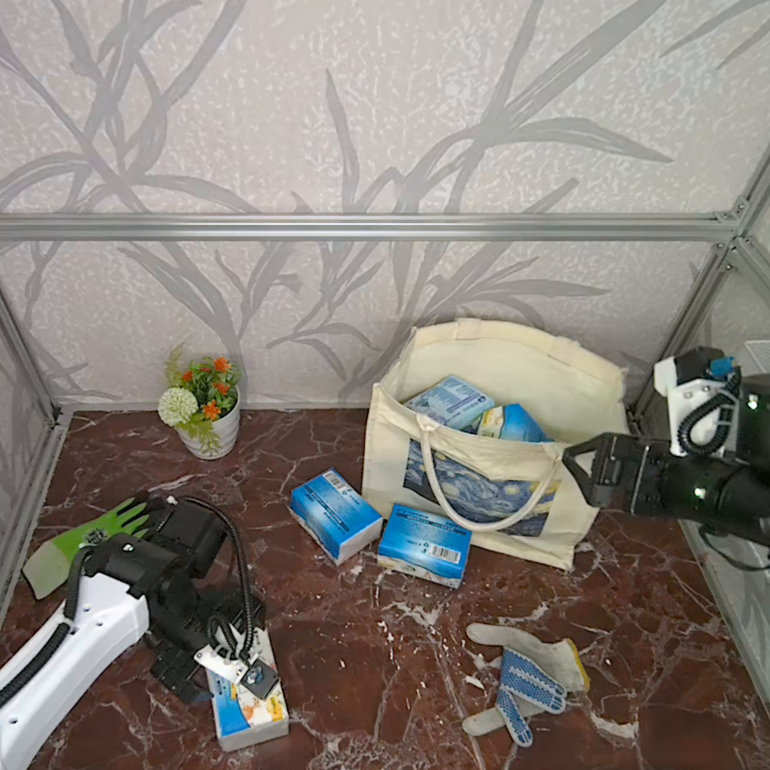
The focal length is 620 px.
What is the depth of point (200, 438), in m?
1.034
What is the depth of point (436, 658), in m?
0.910
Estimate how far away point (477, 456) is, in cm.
83.7
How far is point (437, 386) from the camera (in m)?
1.013
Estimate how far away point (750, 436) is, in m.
0.443
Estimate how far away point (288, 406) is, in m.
1.241
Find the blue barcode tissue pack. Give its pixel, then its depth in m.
(326, 507), 0.993 m
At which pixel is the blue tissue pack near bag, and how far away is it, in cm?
(431, 546), 94.6 cm
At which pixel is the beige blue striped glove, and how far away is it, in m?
(533, 676), 0.860 m
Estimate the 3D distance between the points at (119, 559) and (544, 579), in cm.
69.7
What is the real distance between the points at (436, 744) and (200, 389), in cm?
66.1
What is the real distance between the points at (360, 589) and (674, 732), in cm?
47.2
